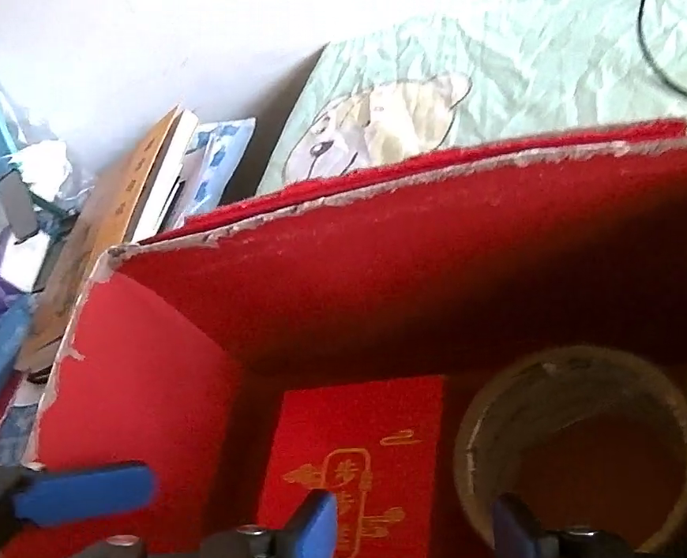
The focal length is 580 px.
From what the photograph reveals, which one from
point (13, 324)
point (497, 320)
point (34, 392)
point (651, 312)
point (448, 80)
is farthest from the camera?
point (13, 324)

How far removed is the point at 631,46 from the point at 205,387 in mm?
353

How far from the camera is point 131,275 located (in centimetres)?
25.9

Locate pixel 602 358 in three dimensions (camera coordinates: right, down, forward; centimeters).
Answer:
(8.6, 2.5, 18.1)

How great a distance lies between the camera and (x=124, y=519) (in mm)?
233

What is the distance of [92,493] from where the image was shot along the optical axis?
0.181 meters

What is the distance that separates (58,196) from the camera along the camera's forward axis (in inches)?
28.11

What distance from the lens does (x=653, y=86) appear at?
1.067 feet

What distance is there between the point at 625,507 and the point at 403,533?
8.5cm

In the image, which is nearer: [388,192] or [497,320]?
[388,192]

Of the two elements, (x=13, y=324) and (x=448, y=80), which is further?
(x=13, y=324)

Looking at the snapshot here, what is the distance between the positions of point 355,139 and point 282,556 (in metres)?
0.380

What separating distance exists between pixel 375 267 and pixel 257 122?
511mm

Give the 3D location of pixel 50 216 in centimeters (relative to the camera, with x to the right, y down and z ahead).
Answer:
(-37.1, -8.8, 67.8)

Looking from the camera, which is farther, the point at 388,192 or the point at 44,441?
the point at 44,441

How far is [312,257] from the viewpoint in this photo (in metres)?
0.218

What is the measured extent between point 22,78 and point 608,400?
777mm

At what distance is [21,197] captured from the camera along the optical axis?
626 mm

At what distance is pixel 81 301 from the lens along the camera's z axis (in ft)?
0.785

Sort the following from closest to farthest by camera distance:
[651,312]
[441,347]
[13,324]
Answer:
[651,312]
[441,347]
[13,324]

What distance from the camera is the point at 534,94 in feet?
1.223

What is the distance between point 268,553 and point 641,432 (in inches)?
6.47

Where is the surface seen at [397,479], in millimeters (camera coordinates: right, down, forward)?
(19, 74, 209)
